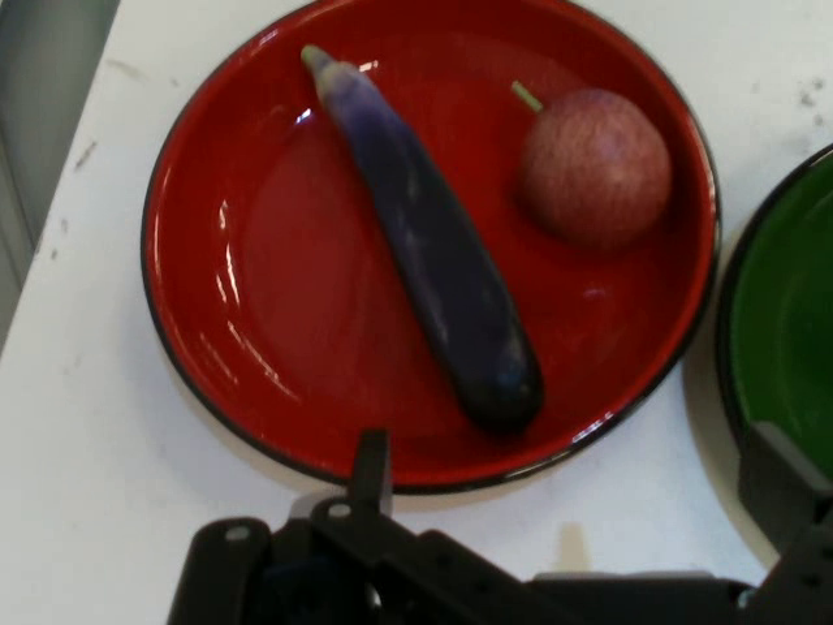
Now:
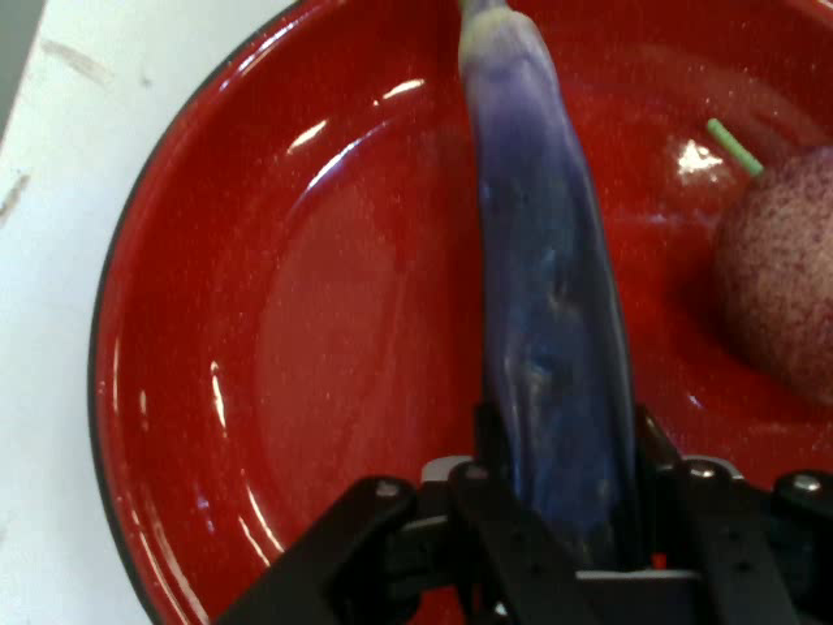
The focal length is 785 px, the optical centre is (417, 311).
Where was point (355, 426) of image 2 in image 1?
[308, 284]
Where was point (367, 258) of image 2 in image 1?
[317, 184]
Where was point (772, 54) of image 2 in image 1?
[566, 50]
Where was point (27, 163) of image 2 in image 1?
[96, 134]
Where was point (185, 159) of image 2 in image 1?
[201, 117]
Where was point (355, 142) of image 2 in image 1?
[310, 114]
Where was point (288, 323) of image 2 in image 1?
[265, 225]
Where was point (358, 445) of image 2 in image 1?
[309, 296]
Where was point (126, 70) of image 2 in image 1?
[161, 76]
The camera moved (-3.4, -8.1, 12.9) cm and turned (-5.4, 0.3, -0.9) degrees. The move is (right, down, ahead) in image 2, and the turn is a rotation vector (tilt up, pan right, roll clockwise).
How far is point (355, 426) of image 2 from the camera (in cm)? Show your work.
Match in image 1: (308, 284)
Lens distortion: small
Corrected for the turn = (308, 284) rotated by (5.4, -0.3, 0.9) degrees = (304, 208)
Shift in y = 208 − 426 = -218 px
Pixels from centre = 208 − 311 = -103 px
Depth = (focal length × move down − pixels from centre × move ahead) ÷ shift = (785 × (-8.1) − (-103) × 12.9) ÷ (-218) = (-6358.5 − (-1328.7)) ÷ (-218) = -5029.8 ÷ (-218) = 23.1 cm
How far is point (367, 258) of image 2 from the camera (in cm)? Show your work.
Match in image 1: (317, 184)
Lens distortion: small
Corrected for the turn = (317, 184) rotated by (5.4, -0.3, 0.9) degrees = (313, 105)
Shift in y = 105 − 258 = -153 px
Pixels from centre = 105 − 311 = -206 px
Depth = (focal length × move down − pixels from centre × move ahead) ÷ shift = (785 × (-8.1) − (-206) × 12.9) ÷ (-153) = (-6358.5 − (-2657.4)) ÷ (-153) = -3701.1 ÷ (-153) = 24.2 cm
